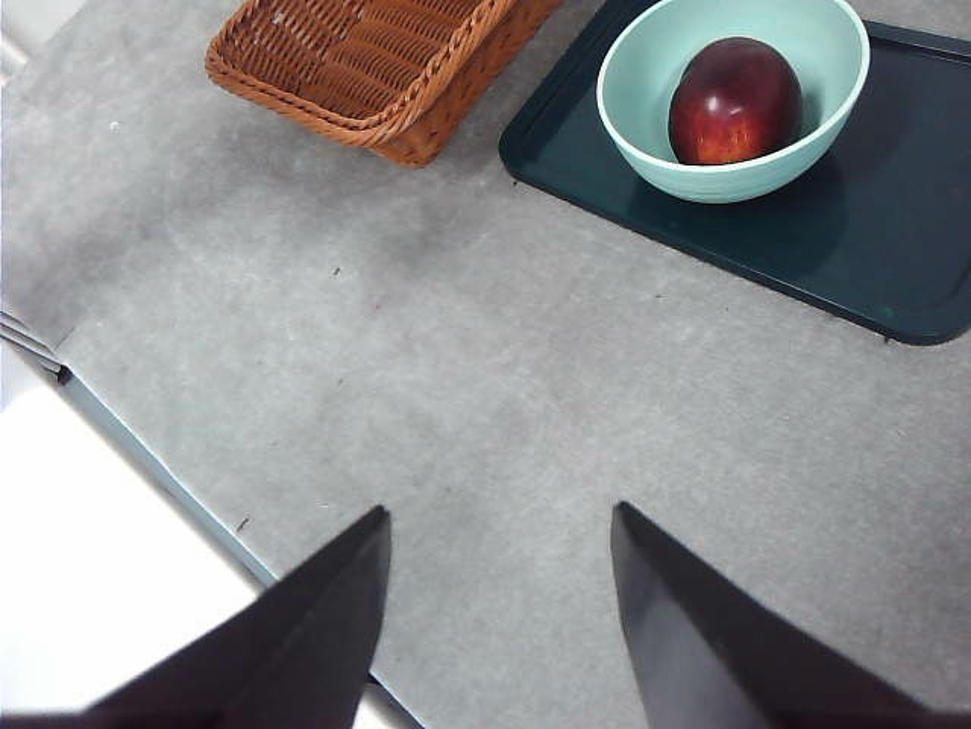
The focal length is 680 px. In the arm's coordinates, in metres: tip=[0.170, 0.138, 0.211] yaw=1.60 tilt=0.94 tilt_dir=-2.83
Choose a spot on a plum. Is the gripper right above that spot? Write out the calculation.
Plum: pixel (736, 100)
Where the gripper would land: (659, 653)
Error right in the picture ≈ 0.069 m
Error up in the picture ≈ 0.224 m
Picture right, in the arm's axes = (cos(yaw), sin(yaw)) = (cos(1.60), sin(1.60)) = (-0.029, 1.000)
Picture up, in the arm's axes = (-sin(yaw), cos(yaw)) = (-1.000, -0.029)
Move = error right * picture right + error up * picture up = 0.069 * (-0.029, 1.000) + 0.224 * (-1.000, -0.029) = (-0.226, 0.063) m
Goal = tip + move = (0.170, 0.138) + (-0.226, 0.063) = (-0.056, 0.201) m
Length of the move = sqrt((-0.226)^2 + 0.063^2) = 0.235 m
Lined up (within 0.02 m)? 0.235 >= 0.02, so no
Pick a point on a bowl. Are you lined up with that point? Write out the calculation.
Bowl: pixel (637, 129)
Where the gripper would land: (659, 653)
Error right in the picture ≈ 0.021 m, after correcting for the viewing angle (in raw pixels, the point is left of the landing spot)
Error up in the picture ≈ 0.247 m
Picture right, in the arm's axes = (cos(yaw), sin(yaw)) = (cos(1.60), sin(1.60)) = (-0.029, 1.000)
Picture up, in the arm's axes = (-sin(yaw), cos(yaw)) = (-1.000, -0.029)
Move = error right * picture right + error up * picture up = 0.021 * (-0.029, 1.000) + 0.247 * (-1.000, -0.029) = (-0.248, 0.014) m
Goal = tip + move = (0.170, 0.138) + (-0.248, 0.014) = (-0.078, 0.152) m
Length of the move = sqrt((-0.248)^2 + 0.014^2) = 0.248 m
Lined up (within 0.02 m)? 0.248 >= 0.02, so no
